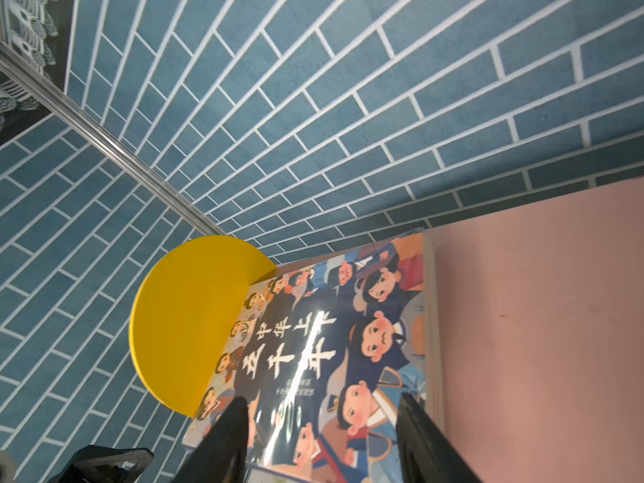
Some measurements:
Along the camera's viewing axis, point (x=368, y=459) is 5.8in out.
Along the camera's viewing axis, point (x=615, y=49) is 10.8in out.
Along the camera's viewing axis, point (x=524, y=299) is 6.9in out.
